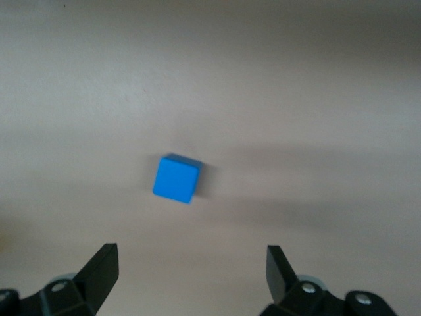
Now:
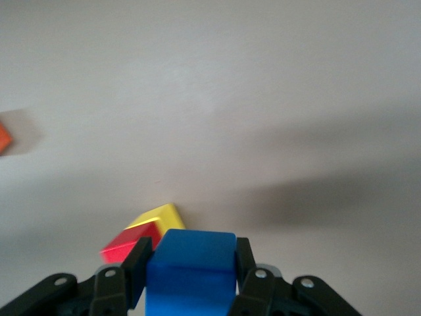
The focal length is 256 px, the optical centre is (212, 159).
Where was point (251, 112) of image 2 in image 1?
[60, 174]
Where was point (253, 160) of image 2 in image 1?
[56, 211]
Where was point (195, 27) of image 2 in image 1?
[28, 96]
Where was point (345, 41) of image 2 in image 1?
[134, 145]
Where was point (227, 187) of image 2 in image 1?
[32, 226]
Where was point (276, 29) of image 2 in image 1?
[88, 120]
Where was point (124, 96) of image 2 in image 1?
out of view
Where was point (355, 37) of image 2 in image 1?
[140, 144]
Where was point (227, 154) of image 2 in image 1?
[36, 201]
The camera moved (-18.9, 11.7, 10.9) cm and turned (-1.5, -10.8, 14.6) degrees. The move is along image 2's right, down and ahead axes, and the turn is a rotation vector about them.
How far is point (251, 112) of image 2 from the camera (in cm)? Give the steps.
In image 1: (60, 174)
Lens distortion: small
Corrected for the turn = (60, 174) rotated by (1.5, 10.8, -14.6) degrees = (126, 195)
Shift in x = 126 - 251 = -125 px
Pixels from centre = 126 - 212 = -86 px
Depth = (focal length · move right - pixels from centre · move ahead) / shift = (256 · (-18.9) - (-86) · 10.9) / (-125) = (-4838.4 - (-937.4)) / (-125) = -3901 / (-125) = 31.2 cm
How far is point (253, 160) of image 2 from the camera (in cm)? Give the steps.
In image 1: (56, 211)
Lens distortion: small
Corrected for the turn = (56, 211) rotated by (1.5, 10.8, -14.6) degrees = (131, 229)
Shift in x = 131 - 253 = -122 px
Pixels from centre = 131 - 212 = -81 px
Depth = (focal length · move right - pixels from centre · move ahead) / shift = (256 · (-18.9) - (-81) · 10.9) / (-122) = (-4838.4 - (-882.9)) / (-122) = -3955.5 / (-122) = 32.4 cm
